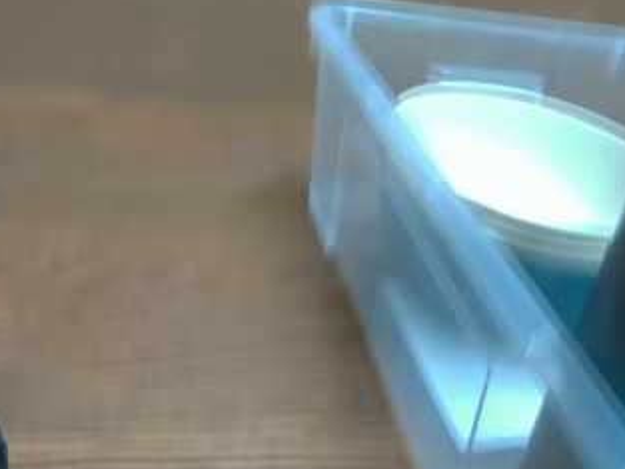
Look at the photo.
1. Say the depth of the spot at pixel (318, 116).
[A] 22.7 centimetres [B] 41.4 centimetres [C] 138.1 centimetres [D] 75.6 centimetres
[B] 41.4 centimetres
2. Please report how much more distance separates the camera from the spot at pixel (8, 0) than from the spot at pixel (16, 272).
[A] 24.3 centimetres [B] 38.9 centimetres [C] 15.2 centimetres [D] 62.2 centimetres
[C] 15.2 centimetres
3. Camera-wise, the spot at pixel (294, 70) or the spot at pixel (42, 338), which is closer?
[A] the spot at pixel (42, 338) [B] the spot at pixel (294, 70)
[A] the spot at pixel (42, 338)
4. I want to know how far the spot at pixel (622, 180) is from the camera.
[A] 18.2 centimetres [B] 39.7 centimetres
[B] 39.7 centimetres
